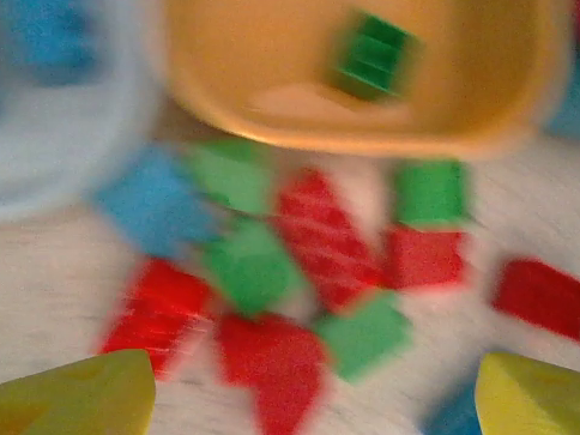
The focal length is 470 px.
- the spot at (60, 144) depth from viewpoint (mm): 206
- the spot at (263, 332) distance to camera (mm): 198
- nearest to cam (the spot at (29, 88)|the spot at (555, 298)): spot at (29, 88)
- the spot at (350, 234) depth estimate (mm): 215
- the spot at (385, 310) range from camera (mm): 222
